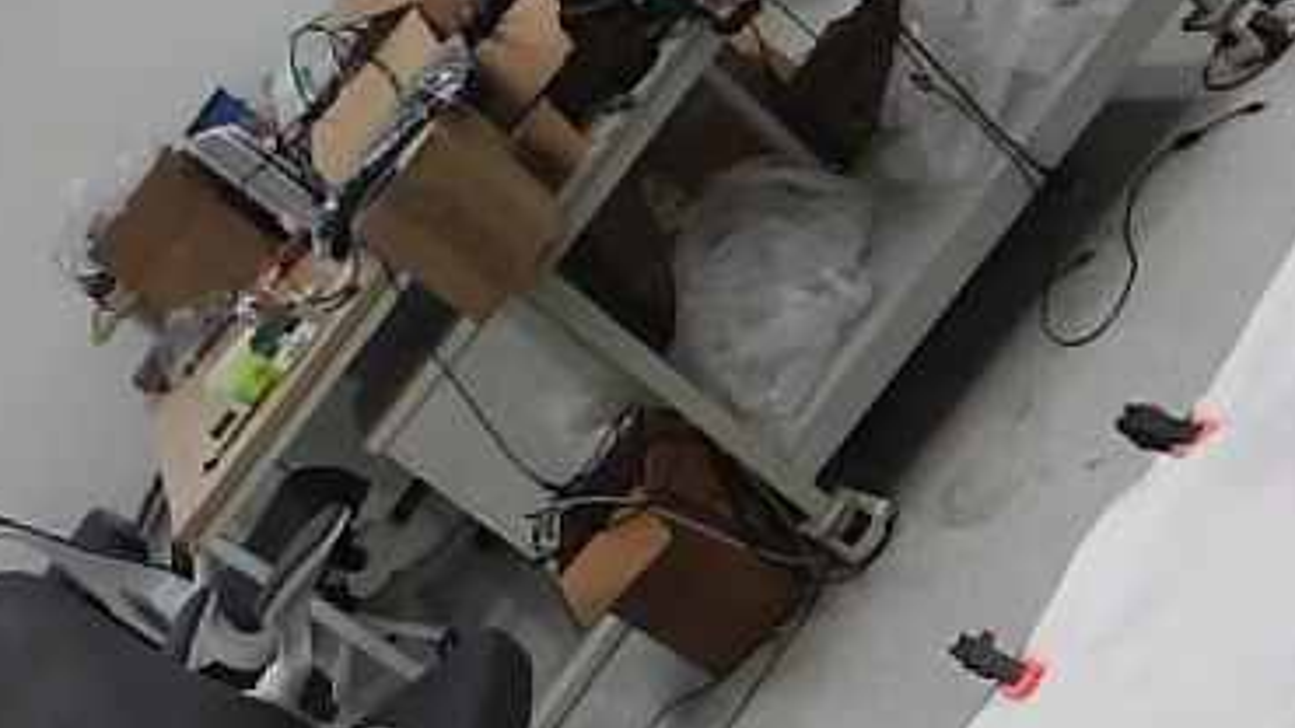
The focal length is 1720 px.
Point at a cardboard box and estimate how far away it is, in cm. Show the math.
Location: (467, 222)
Endpoints: (403, 164), (535, 268)
Apparent size = √((535 - 403)² + (268 - 164)²) = 168 px
Actual size ≈ 22.4 cm
Depth = focal length × actual size / apparent size = 1720 × 22.4 / 168 = 229.3 cm
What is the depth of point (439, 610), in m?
3.871
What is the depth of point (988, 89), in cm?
271.5
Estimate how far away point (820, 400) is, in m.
2.667
